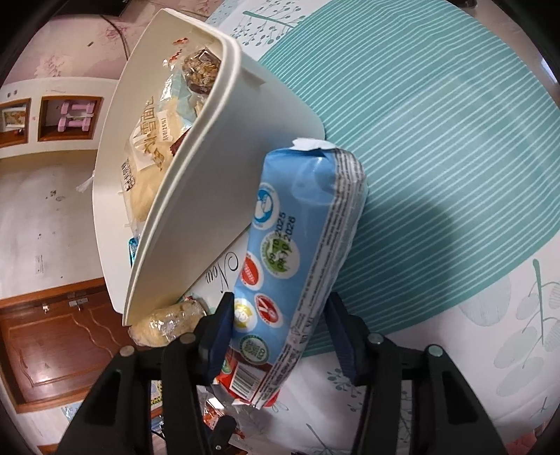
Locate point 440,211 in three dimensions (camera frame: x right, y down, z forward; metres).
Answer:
(0.082, -0.015, 0.086)

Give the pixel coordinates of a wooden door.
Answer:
(53, 342)

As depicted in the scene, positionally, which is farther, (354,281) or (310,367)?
(310,367)

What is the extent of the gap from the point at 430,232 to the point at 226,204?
10.5 centimetres

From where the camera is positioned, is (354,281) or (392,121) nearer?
(392,121)

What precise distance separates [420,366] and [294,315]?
60 mm

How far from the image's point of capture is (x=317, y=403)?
0.486 feet

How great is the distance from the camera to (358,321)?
0.291ft

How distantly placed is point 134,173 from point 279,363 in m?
0.196

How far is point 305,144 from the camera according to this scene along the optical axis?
0.236ft

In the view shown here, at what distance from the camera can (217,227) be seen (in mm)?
120

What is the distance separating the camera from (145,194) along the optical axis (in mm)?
151

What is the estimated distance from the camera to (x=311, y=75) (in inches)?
4.44

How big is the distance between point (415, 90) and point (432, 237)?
83 millimetres

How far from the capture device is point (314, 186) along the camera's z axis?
0.223 feet

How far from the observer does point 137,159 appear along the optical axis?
0.504ft

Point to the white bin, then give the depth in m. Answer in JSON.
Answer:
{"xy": [224, 196], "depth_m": 0.093}

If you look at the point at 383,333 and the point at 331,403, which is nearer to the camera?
the point at 383,333

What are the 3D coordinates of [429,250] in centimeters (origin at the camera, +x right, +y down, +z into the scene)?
(7.8, 0.5, 9.2)
